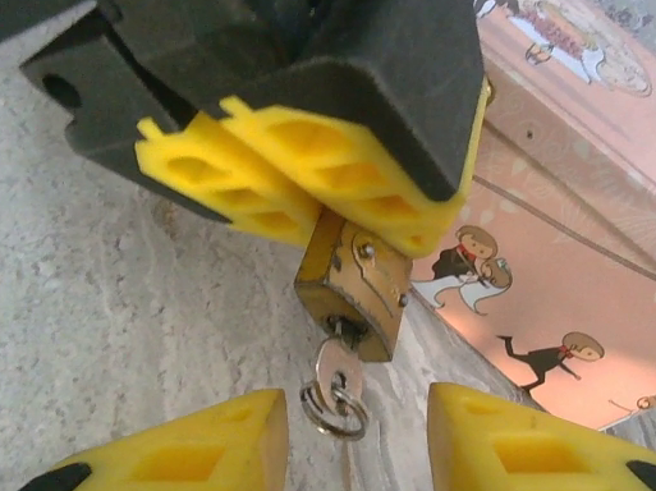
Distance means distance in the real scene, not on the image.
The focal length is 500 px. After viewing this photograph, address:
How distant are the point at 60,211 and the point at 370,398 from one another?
0.342 ft

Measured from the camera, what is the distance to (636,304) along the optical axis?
0.15 meters

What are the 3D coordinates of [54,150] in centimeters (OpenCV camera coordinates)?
(-8.3, -2.9, 15.4)

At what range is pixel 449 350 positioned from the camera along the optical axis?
0.18 m

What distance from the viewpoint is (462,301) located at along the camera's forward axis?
17.9 centimetres

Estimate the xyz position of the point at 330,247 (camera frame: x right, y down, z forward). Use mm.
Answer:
(1, 0, 96)

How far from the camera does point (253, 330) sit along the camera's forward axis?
148 millimetres

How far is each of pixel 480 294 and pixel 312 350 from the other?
0.06 m

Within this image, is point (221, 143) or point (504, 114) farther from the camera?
point (504, 114)

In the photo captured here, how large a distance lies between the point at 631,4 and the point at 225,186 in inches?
22.68

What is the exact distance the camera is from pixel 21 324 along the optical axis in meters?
0.12

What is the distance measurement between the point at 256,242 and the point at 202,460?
0.10 metres

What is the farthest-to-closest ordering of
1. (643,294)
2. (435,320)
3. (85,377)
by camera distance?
1. (435,320)
2. (643,294)
3. (85,377)

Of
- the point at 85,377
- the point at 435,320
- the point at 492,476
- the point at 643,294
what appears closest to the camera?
the point at 492,476

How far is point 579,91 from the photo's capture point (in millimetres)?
148

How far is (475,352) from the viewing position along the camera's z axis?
0.606ft

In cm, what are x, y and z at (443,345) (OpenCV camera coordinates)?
(4.1, 3.6, 17.8)

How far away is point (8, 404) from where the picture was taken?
0.11 meters

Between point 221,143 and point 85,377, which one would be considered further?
point 85,377

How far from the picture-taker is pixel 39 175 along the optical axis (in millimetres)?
146

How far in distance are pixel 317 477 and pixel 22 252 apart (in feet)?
0.31

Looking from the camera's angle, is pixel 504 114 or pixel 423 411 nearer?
pixel 504 114

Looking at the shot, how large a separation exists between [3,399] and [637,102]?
0.680 ft
